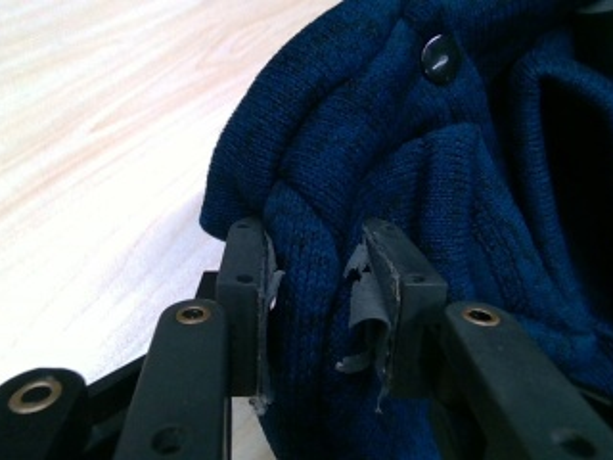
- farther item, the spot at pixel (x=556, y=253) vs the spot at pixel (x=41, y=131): The spot at pixel (x=41, y=131)
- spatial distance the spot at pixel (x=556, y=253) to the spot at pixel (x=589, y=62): 5.1 cm
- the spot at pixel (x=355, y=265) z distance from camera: 9.3 cm
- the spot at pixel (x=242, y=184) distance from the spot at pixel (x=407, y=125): 4.1 cm
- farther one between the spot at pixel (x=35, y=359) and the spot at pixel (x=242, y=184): The spot at pixel (x=35, y=359)
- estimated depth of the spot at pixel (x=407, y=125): 9.9 cm
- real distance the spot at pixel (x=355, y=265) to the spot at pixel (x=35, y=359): 14.0 cm
